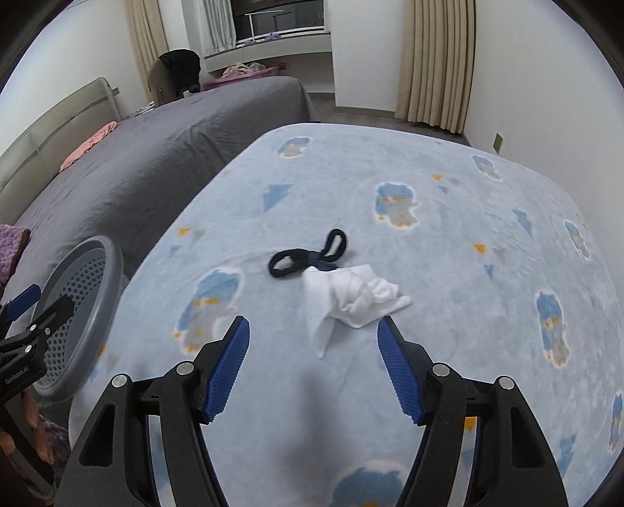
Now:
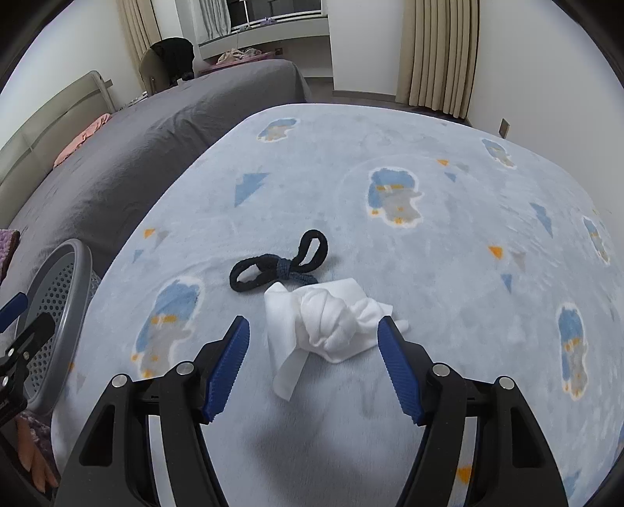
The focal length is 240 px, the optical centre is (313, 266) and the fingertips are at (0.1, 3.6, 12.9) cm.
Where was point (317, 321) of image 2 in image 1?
[345, 290]
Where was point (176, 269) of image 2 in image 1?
[215, 261]
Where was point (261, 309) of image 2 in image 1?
[296, 289]
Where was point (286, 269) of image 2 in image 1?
[316, 258]
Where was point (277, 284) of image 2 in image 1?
[311, 267]
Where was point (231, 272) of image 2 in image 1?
[269, 261]
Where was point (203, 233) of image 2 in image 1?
[238, 232]
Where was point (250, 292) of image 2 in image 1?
[285, 277]
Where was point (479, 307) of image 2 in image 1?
[466, 289]
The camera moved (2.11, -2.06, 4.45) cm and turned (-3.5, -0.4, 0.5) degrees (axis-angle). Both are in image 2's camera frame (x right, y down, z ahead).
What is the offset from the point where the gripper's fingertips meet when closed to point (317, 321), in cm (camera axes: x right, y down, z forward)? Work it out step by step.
Match in image 1: (345, 290)
Lens distortion: small
With the camera's turn undone = (345, 290) rotated by (3.5, 0.4, -0.5) degrees = (347, 275)
Disparity in y = 275 - 321 = -46 px
Pixels from centre = 275 - 266 = 9 px
Depth = (focal length · move down - pixels from centre · move ahead) / disparity = (240 · (-2.06) - 9 · 4.45) / (-46) = (-494.4 - 40.05) / (-46) = -534.45 / (-46) = 11.6 cm
Right of the camera = (x - centre x) · depth / focal length = (317 - 313) · 11.6 / 240 = 0.2 cm
Down from the camera = (y - centre y) · depth / focal length = (321 - 266) · 11.6 / 240 = 2.7 cm
From the fingertips = (right, down, depth) - fingertips = (0.2, 2.7, 11.6) - (0.1, 3.6, 12.9) = (0.1, -0.9, -1.3) cm
Is that point where the fingertips would close? maybe
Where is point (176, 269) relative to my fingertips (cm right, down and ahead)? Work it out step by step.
Match in image 1: (215, 261)
Lens distortion: too large to triangulate
Estimated depth ≈ 18.1 cm
Right of the camera ≈ -11.6 cm
Down from the camera ≈ 0.3 cm
From the fingertips = (right, down, depth) - fingertips = (-11.6, 0.3, 18.1) - (0.1, 3.6, 12.9) = (-11.7, -3.3, 5.2) cm
Is that point where the fingertips would close? no
